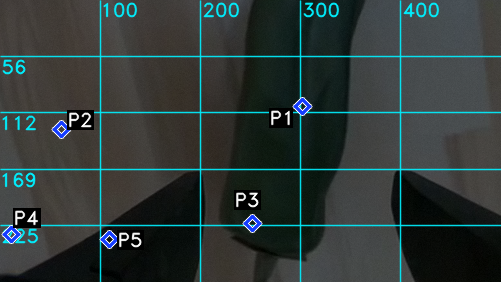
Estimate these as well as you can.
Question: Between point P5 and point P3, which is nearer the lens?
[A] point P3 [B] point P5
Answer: [B] point P5

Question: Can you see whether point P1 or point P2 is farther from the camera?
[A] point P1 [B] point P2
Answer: [B] point P2

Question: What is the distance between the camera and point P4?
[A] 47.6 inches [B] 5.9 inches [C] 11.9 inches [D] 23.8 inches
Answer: [B] 5.9 inches

